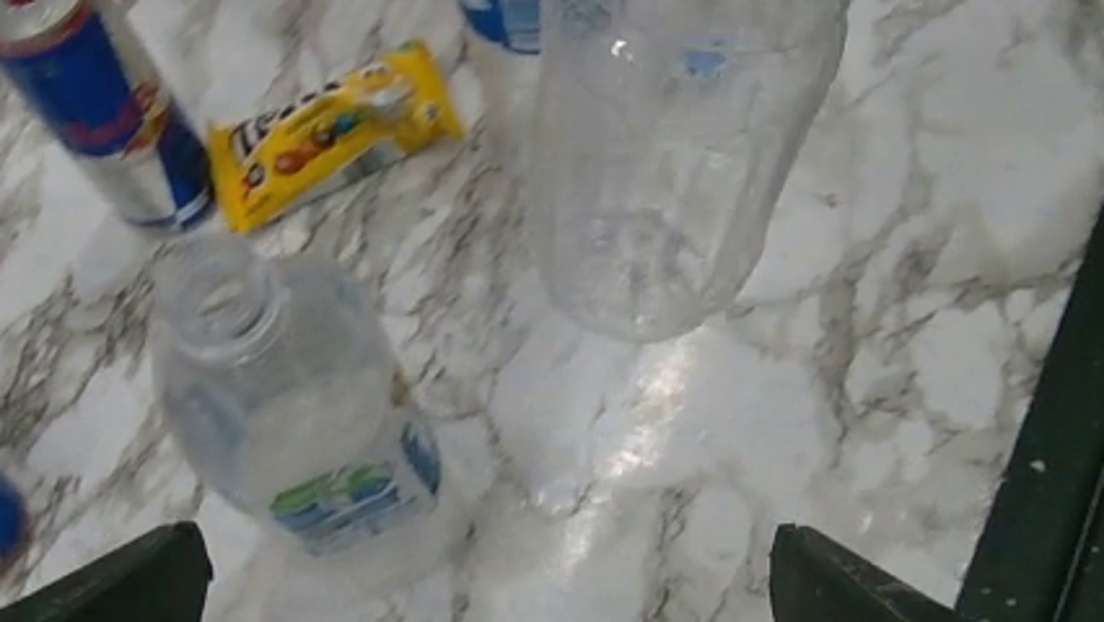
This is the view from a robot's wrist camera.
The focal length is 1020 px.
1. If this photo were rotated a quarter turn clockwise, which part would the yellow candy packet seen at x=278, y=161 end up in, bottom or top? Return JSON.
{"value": "top"}
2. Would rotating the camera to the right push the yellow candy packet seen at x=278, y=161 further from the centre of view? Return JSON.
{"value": "yes"}
